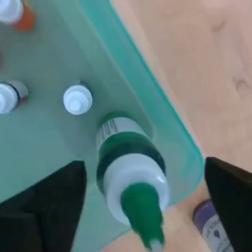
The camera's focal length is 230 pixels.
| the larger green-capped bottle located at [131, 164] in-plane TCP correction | left by 8 millimeters, then up by 9 millimeters |
